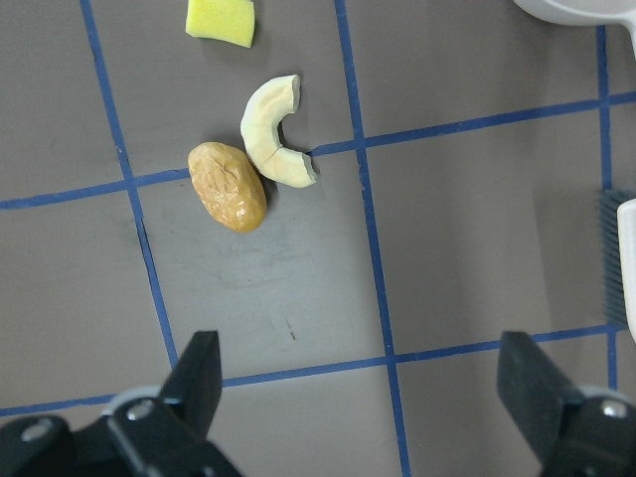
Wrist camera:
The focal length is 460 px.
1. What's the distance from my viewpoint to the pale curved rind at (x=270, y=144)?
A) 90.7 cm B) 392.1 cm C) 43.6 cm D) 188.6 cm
C
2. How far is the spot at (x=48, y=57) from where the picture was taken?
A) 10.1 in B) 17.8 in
B
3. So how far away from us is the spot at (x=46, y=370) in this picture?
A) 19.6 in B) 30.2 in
A
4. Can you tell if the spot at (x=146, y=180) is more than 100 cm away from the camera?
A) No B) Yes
A
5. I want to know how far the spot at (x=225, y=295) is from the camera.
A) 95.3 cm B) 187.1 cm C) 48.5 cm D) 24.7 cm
C
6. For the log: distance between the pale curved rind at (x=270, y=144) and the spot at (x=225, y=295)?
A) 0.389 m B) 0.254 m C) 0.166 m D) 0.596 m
C
